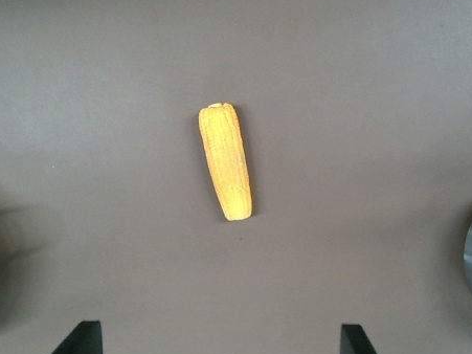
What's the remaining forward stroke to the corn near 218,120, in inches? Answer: 14.3 in or so.
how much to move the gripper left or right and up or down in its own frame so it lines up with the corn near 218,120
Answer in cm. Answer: To line the gripper up with the corn near 218,120 in its own frame, it should move 2.8 cm left and 10.1 cm up.
